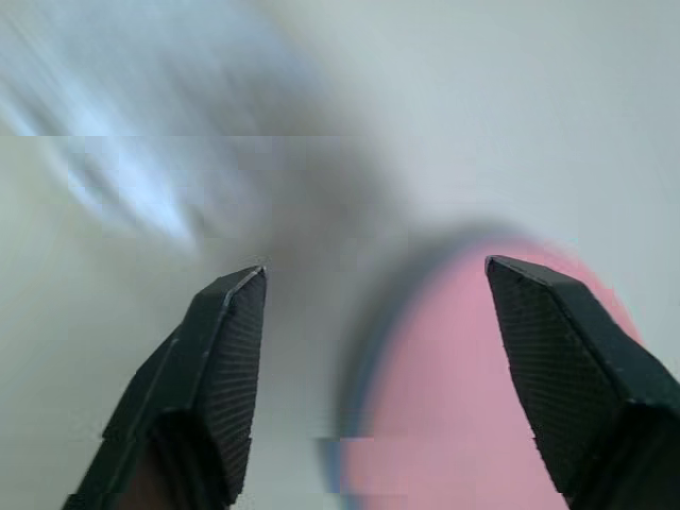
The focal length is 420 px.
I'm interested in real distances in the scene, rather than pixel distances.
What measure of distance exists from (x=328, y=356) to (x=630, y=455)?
10.7 cm

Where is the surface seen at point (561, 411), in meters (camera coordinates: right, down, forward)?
(0.038, 0.026, 0.070)

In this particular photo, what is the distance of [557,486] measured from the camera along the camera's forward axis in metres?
0.072

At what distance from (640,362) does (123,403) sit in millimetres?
75

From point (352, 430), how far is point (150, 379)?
110 millimetres

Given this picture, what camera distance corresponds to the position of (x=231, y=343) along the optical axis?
2.80 inches

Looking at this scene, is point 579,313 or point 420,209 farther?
point 420,209

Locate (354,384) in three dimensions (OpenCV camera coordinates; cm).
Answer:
(0.7, 4.9, 15.9)

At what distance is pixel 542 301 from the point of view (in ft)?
0.248

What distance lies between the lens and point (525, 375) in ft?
0.276

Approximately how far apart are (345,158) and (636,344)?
13.7 cm

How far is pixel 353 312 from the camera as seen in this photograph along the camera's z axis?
0.166 meters

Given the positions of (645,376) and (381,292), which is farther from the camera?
(381,292)

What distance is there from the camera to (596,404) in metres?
0.061

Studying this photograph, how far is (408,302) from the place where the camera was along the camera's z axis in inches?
7.04

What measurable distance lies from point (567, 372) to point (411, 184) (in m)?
0.144

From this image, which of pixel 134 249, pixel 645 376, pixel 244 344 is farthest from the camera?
pixel 134 249

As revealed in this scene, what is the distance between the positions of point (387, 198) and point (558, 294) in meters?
0.124

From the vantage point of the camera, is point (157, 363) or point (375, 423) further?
point (375, 423)

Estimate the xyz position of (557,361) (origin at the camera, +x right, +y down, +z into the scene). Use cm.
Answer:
(3.7, 1.8, 7.0)

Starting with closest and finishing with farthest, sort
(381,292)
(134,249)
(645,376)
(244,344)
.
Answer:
(645,376) < (244,344) < (134,249) < (381,292)

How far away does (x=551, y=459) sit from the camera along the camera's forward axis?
7.4 cm

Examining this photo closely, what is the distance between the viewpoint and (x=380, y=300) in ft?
0.570
